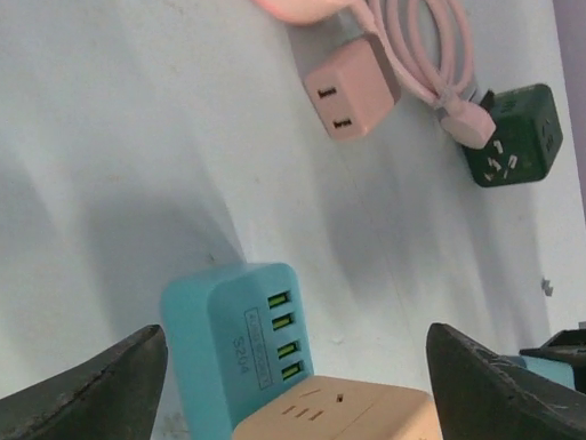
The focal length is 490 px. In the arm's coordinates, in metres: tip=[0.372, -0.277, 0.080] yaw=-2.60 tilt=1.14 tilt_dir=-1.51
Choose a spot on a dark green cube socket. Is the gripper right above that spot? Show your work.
Dark green cube socket: pixel (513, 161)
Where the gripper would land: (215, 327)
Error right in the image ~ 0.265 m
Error up in the image ~ 0.114 m
Image right, in the arm's axes = (cos(yaw), sin(yaw)) = (cos(-2.60), sin(-2.60)) = (-0.857, -0.516)
Image up, in the arm's axes = (-sin(yaw), cos(yaw)) = (0.516, -0.857)
Move = error right * image right + error up * image up = 0.265 * (-0.857, -0.516) + 0.114 * (0.516, -0.857) = (-0.168, -0.234) m
Goal = tip + move = (0.372, -0.277) + (-0.168, -0.234) = (0.204, -0.511) m
Distance to move = sqrt((-0.168)**2 + (-0.234)**2) = 0.288 m
Lined up (within 0.02 m)? 0.288 >= 0.02, so no
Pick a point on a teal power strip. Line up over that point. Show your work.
Teal power strip: pixel (231, 308)
Where the gripper would land: (215, 327)
Error right in the image ~ 0.006 m
Error up in the image ~ 0.007 m
Image right, in the arm's axes = (cos(yaw), sin(yaw)) = (cos(-2.60), sin(-2.60)) = (-0.857, -0.516)
Image up, in the arm's axes = (-sin(yaw), cos(yaw)) = (0.516, -0.857)
Move = error right * image right + error up * image up = 0.006 * (-0.857, -0.516) + 0.007 * (0.516, -0.857) = (-0.002, -0.009) m
Goal = tip + move = (0.372, -0.277) + (-0.002, -0.009) = (0.370, -0.286) m
Distance to move = sqrt((-0.002)**2 + (-0.009)**2) = 0.009 m
Lined up before the move (within 0.02 m)? 0.009 < 0.02, so yes
